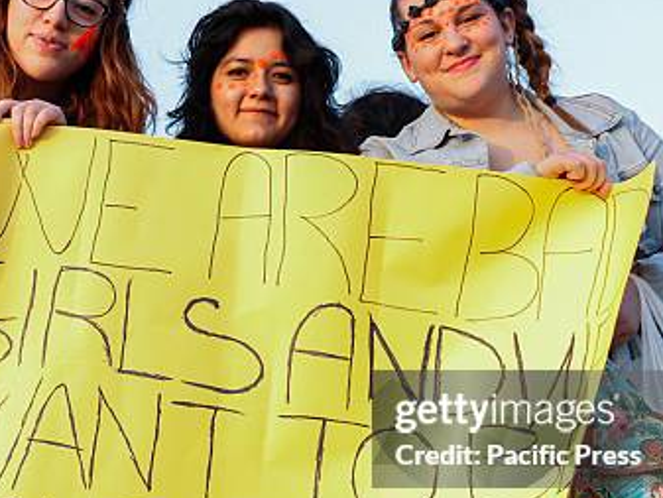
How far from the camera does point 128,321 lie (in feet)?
9.35

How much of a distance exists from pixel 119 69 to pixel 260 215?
0.47 meters

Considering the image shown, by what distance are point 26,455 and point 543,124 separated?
4.07ft

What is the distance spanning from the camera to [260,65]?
3441 millimetres

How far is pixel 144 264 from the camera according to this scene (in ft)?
9.47

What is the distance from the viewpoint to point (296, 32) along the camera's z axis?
3522mm

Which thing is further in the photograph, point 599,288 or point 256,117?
point 256,117

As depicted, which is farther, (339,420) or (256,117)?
(256,117)

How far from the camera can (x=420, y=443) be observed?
2827 millimetres

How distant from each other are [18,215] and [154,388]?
427 mm

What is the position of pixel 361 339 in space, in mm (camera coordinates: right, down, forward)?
(57, 176, 2867)

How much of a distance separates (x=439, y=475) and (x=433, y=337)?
0.27 m

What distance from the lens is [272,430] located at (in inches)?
111

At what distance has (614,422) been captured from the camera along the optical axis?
2804mm

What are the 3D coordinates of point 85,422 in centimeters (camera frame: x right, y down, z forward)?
(-47, 33, 280)

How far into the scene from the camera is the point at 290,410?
2841 mm

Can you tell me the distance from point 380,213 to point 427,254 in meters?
0.12

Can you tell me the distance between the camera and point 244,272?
9.54 ft

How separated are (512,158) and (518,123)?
3.3 inches

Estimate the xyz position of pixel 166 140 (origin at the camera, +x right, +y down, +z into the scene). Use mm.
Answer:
(-331, -217, 2959)
